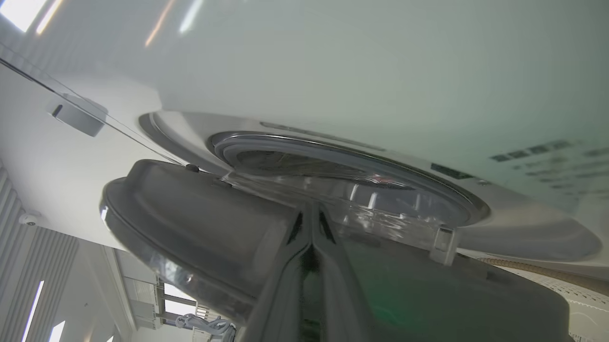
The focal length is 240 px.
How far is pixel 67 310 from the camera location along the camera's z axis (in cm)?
209.4

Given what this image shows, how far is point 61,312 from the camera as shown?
6.639 ft

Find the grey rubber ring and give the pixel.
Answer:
[334,155]

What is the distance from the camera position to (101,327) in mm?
2625

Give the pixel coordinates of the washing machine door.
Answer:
(190, 213)
